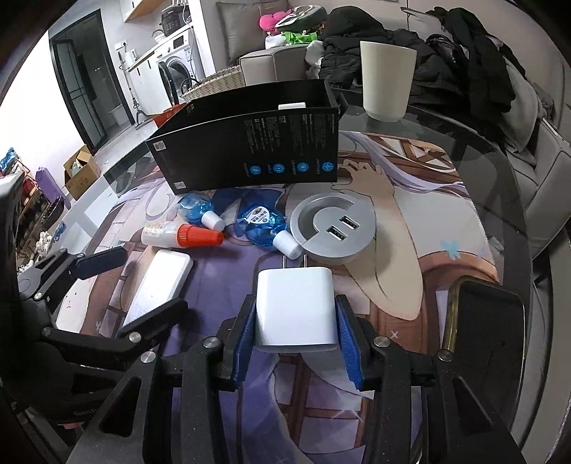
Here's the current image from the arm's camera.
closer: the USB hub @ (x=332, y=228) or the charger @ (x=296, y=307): charger
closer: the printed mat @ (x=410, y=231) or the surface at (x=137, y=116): printed mat @ (x=410, y=231)
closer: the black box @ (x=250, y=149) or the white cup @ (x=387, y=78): black box
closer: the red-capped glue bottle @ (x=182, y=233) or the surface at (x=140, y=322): surface at (x=140, y=322)
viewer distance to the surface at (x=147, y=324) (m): 0.10
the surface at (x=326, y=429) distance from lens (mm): 88
